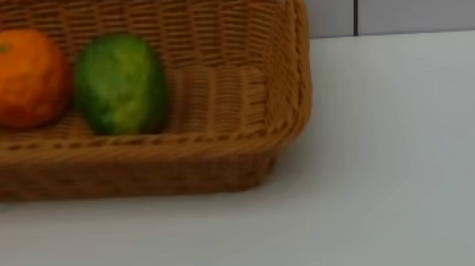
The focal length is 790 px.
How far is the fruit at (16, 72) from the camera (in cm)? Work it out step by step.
Actual size ~ 6.7 cm
Opposite edges: (16, 29), (16, 127)
Size in the image = 127 - 29 = 98 px
Depth = focal length * actual size / size in the image = 790 * 6.7 / 98 = 54.0 cm
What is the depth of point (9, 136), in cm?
56.6
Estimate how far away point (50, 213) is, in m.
0.532
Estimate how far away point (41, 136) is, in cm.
56.6
